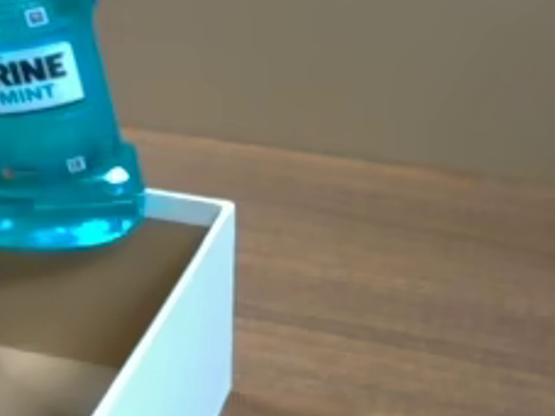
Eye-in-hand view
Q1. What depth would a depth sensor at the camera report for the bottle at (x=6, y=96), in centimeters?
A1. 27.1 centimetres

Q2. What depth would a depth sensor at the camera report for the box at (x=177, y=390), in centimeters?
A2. 29.4 centimetres

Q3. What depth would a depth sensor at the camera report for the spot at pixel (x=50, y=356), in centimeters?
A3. 40.3 centimetres

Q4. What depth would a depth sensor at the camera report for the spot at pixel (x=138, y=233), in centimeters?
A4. 35.2 centimetres

